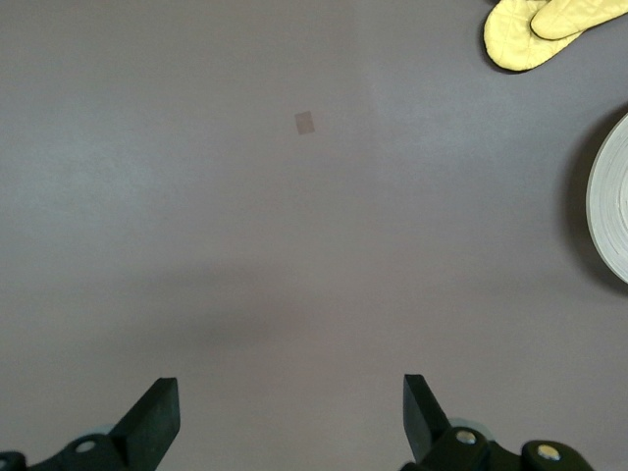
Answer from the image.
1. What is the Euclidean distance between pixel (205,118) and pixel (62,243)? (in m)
about 0.296 metres
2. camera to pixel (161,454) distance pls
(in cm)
about 13.2 centimetres
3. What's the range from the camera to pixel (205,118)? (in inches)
about 21.7 inches
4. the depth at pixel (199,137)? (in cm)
about 55.4 centimetres
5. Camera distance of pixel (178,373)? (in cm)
about 60.2 centimetres
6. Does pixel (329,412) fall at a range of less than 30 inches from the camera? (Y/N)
Y
